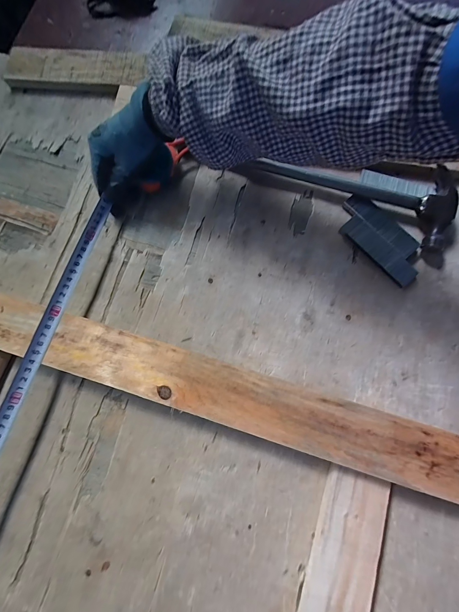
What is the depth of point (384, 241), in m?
0.365
